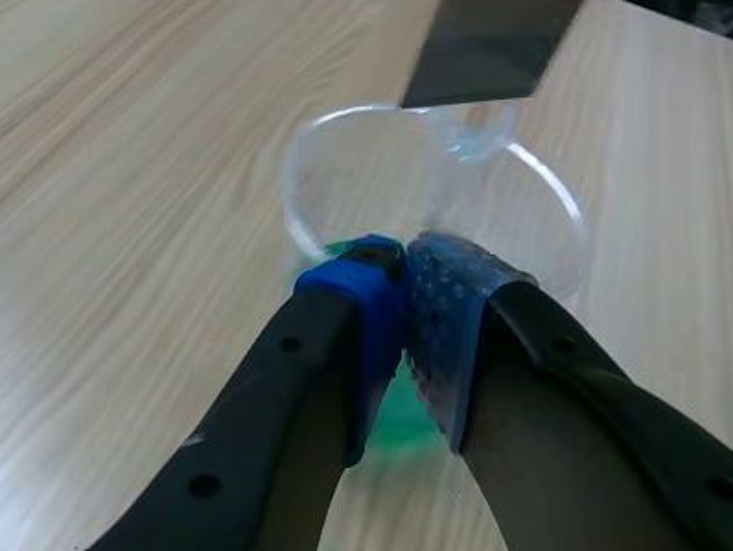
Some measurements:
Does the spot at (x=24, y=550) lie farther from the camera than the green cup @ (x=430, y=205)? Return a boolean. false
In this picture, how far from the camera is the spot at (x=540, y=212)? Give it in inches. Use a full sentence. In this image, the depth of the spot at (x=540, y=212) is roughly 9.4 in.
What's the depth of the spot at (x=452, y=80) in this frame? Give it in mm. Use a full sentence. Along the camera's viewing axis, the spot at (x=452, y=80) is 191 mm out.
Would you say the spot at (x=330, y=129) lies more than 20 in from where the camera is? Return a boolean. false
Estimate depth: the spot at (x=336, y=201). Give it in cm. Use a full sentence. The spot at (x=336, y=201) is at a depth of 26.7 cm.
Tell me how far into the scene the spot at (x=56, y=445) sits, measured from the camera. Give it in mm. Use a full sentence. The spot at (x=56, y=445) sits 234 mm from the camera.
